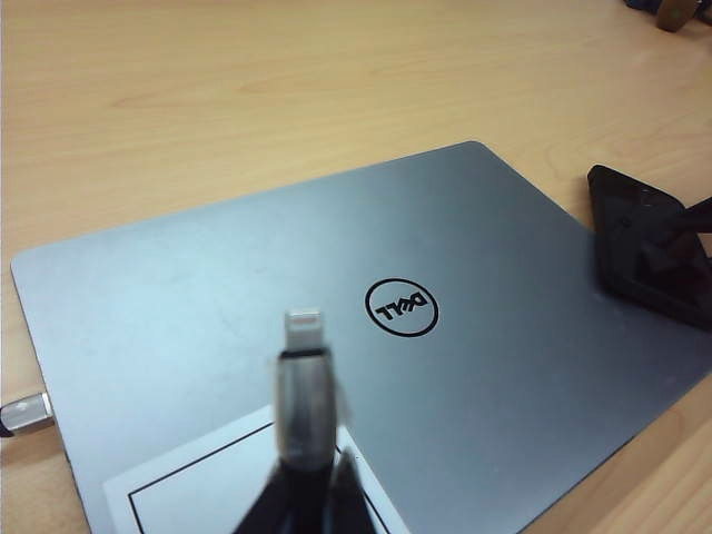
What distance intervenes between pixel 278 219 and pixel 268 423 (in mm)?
129

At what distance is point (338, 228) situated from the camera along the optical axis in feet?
0.998

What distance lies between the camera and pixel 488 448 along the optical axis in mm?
223

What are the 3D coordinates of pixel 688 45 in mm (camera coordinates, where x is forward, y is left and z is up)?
(760, -486, 337)

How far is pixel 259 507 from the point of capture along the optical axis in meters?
0.080

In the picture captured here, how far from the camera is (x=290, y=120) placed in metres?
0.419

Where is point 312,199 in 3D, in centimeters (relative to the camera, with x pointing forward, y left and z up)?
(31.9, 3.4, 4.4)

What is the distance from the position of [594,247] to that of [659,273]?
0.041 metres

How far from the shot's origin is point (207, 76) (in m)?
0.446

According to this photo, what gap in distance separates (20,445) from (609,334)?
0.292 meters

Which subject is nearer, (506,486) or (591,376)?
(506,486)

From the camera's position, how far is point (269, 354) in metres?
0.235

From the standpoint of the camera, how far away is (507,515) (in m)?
0.205

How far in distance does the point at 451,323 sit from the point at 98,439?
0.170 m

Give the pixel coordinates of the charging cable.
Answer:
(306, 385)

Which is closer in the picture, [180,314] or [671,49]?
[180,314]

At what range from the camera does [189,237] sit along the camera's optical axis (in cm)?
27.7

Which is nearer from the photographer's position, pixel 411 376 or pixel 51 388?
pixel 51 388
